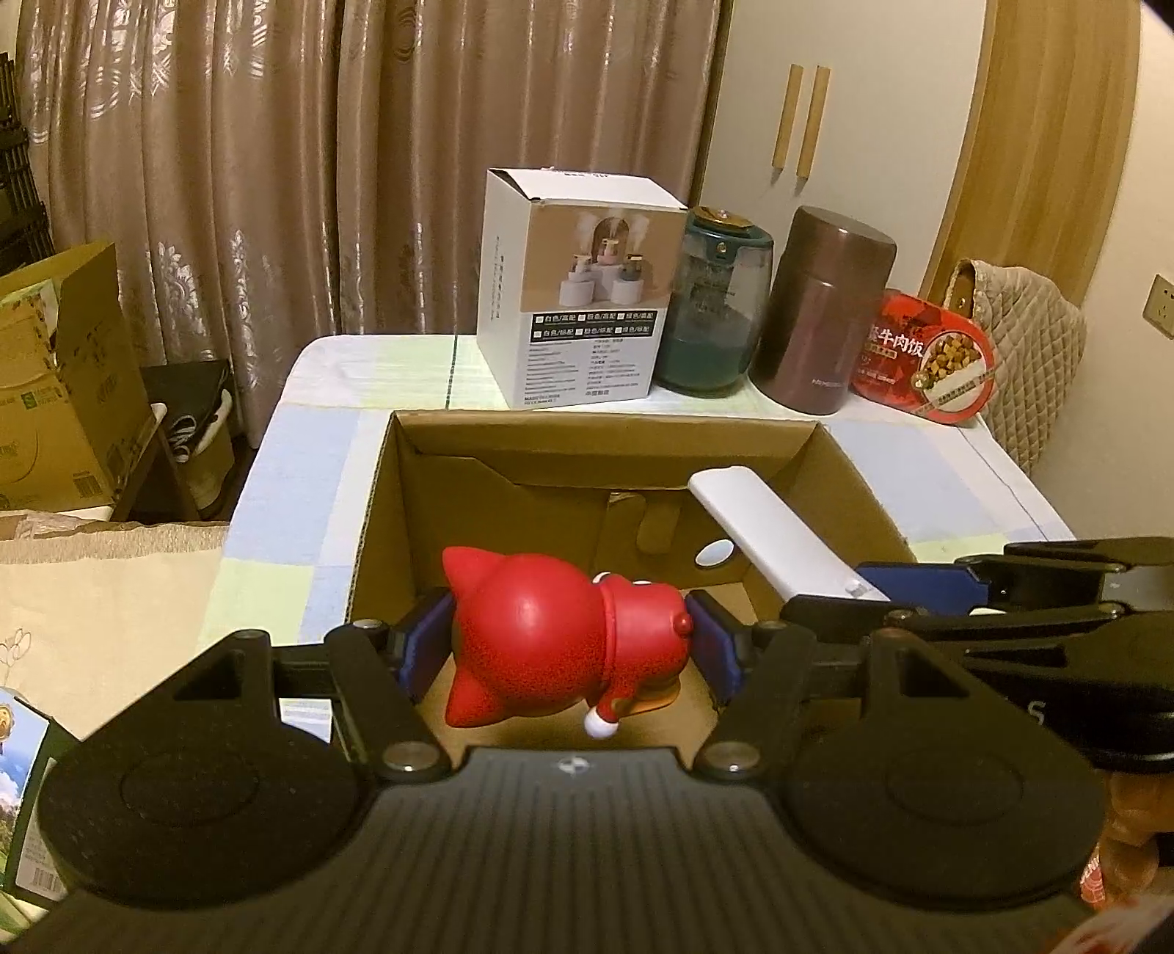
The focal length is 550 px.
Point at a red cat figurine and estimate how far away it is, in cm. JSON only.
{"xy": [548, 637], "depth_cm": 12.4}
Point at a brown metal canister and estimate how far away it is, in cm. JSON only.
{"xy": [837, 263], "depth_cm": 44.2}
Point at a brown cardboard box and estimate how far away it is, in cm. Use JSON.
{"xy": [593, 492], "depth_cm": 26.5}
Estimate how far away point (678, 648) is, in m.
0.132
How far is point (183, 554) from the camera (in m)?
0.600
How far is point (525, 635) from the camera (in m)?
0.123
